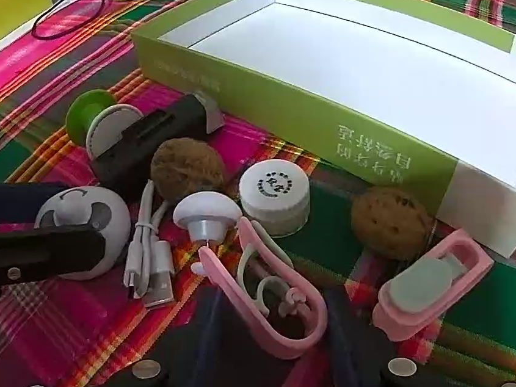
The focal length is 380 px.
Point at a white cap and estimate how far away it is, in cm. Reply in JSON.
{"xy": [275, 190], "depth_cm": 14.2}
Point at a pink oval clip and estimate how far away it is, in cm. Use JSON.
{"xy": [272, 294], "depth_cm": 11.7}
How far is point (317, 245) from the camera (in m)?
0.146
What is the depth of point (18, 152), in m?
0.204
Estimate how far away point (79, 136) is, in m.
0.181
